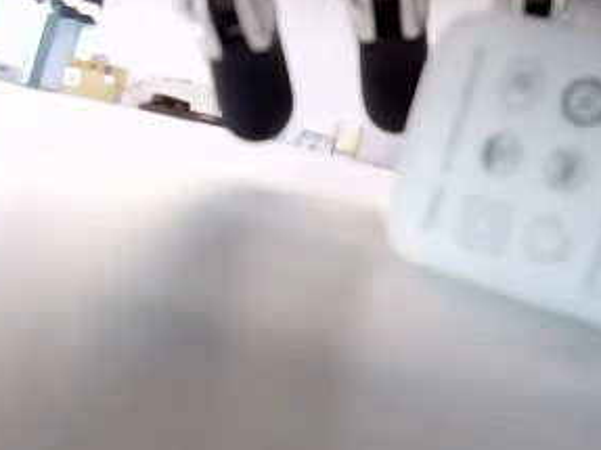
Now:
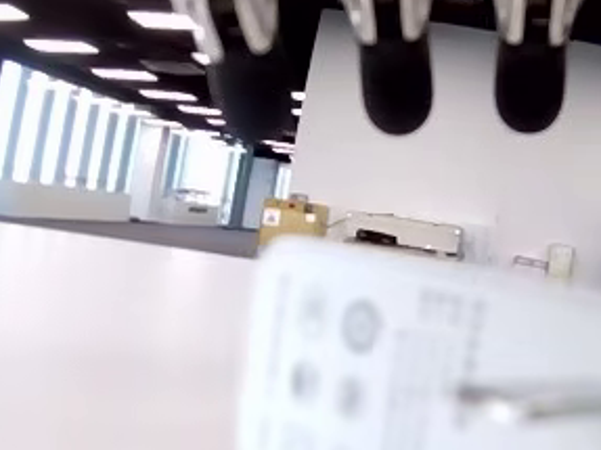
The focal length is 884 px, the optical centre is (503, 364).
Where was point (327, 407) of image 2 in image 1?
[533, 178]
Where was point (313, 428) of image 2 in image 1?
[509, 199]
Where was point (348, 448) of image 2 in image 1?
[558, 220]
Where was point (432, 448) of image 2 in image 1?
out of view
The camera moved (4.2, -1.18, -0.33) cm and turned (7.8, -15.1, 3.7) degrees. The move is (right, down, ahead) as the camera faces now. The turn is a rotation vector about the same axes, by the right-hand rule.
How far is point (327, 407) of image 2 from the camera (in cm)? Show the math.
Match in image 1: (533, 178)
Lens distortion: small
Without the rotation = (533, 178) rotated by (-7.8, 15.1, -3.7) degrees = (762, 287)
Disparity in x = 762 - 327 = 435 px
Pixels from centre = 762 - 503 = 259 px
Depth = (focal length * move right - pixels from centre * move ahead) / disparity = (884 * 4.2 - 259 * (-0.33)) / 435 = (3712.8 - (-85.47)) / 435 = 3798.27 / 435 = 8.7 cm
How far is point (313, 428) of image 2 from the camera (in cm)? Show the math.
Match in image 1: (509, 199)
Lens distortion: small
Without the rotation = (509, 199) rotated by (-7.8, 15.1, -3.7) degrees = (739, 310)
Disparity in x = 739 - 313 = 426 px
Pixels from centre = 739 - 503 = 236 px
Depth = (focal length * move right - pixels from centre * move ahead) / disparity = (884 * 4.2 - 236 * (-0.33)) / 426 = (3712.8 - (-77.88)) / 426 = 3790.68 / 426 = 8.9 cm
